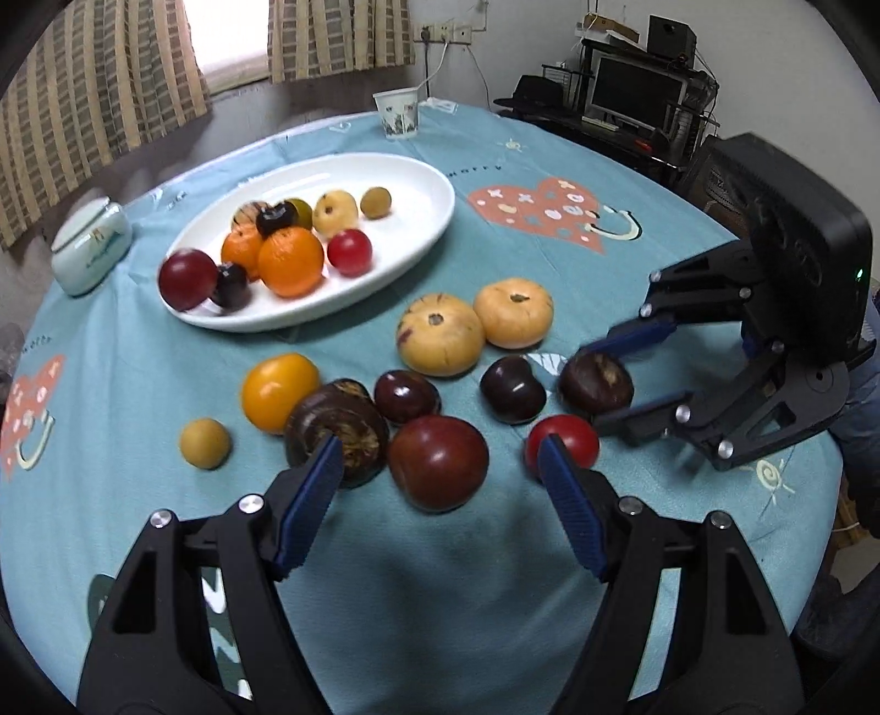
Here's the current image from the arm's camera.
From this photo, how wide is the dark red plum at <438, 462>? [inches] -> Around 1.5 inches.
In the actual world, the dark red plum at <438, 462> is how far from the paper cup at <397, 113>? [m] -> Around 0.506 metres.
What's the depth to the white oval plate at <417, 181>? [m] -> Around 0.286 metres.
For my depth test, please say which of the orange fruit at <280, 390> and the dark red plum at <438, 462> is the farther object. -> The orange fruit.
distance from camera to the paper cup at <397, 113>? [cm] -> Around 42.1 centimetres.
